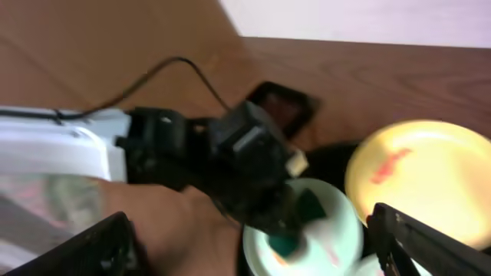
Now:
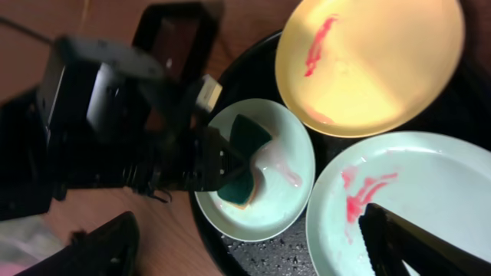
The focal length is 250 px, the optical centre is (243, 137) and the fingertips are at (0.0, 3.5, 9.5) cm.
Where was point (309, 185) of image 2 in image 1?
[346, 271]
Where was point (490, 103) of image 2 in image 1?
out of view
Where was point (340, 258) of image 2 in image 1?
out of view
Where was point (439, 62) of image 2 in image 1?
out of view
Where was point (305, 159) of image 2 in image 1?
[350, 247]
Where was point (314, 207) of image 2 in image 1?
out of view
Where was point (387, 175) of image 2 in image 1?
out of view
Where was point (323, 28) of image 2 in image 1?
[398, 153]
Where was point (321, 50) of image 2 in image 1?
[393, 169]
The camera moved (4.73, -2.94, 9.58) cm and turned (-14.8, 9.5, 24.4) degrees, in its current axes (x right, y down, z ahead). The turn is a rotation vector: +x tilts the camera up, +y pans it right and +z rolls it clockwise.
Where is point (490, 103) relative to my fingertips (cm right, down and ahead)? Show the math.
In image 1: out of view, so can't triangulate
Depth by eye ≈ 21.3 cm
Right of the camera ≈ 21.3 cm
Down from the camera ≈ -2.9 cm
From the fingertips = (right, down, depth) - fingertips = (21.3, -2.9, 21.3) - (0.0, 3.5, 9.5) = (21.3, -6.4, 11.8) cm
If I closed now, would that point be between the fingertips? no
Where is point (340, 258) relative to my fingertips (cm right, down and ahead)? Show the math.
In image 1: out of view, so can't triangulate
Depth by eye ≈ 25.6 cm
Right of the camera ≈ 10.0 cm
Down from the camera ≈ 12.6 cm
From the fingertips = (right, down, depth) - fingertips = (10.0, 12.6, 25.6) - (0.0, 3.5, 9.5) = (10.0, 9.1, 16.1) cm
If I closed now, would that point be between the fingertips? no
